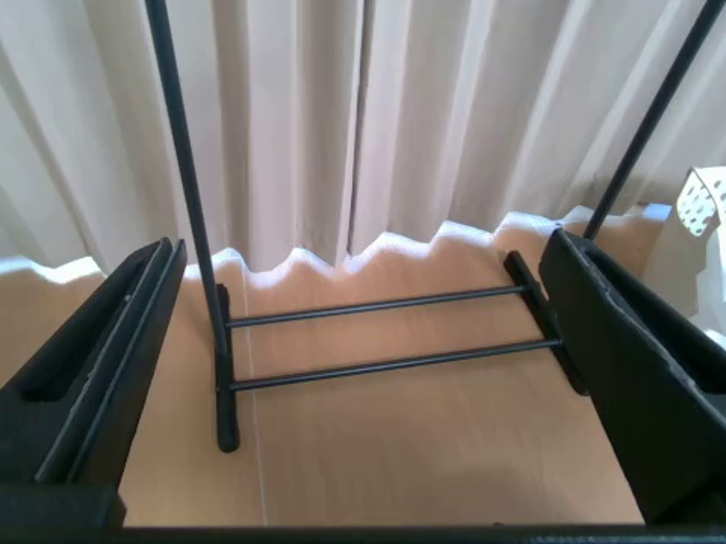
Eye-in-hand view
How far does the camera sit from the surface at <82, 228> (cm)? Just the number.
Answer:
109.7
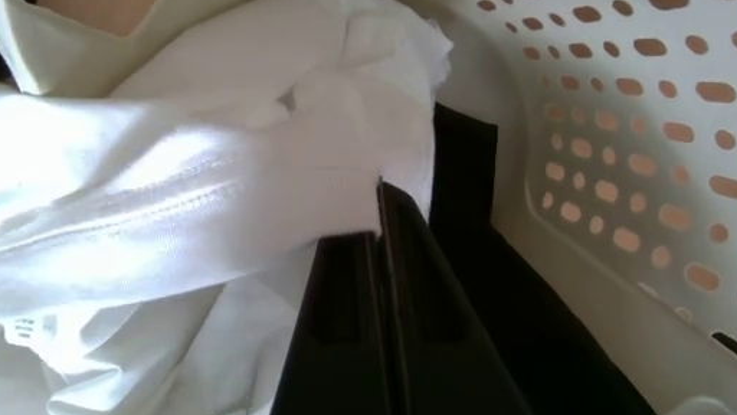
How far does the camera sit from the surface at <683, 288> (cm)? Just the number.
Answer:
36.7
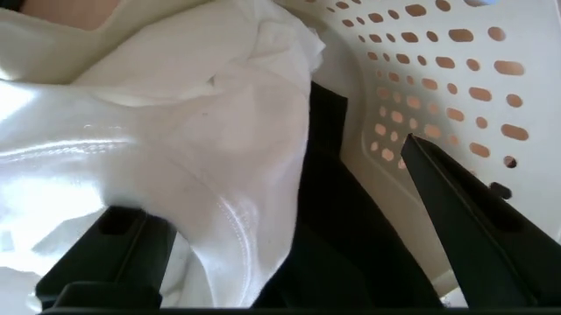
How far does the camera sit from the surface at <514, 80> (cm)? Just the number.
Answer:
27.7
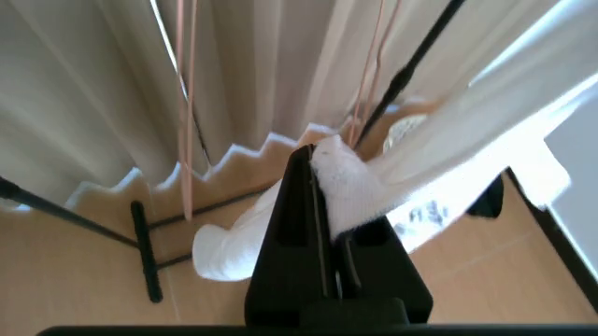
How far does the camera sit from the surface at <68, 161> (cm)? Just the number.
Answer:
103.0
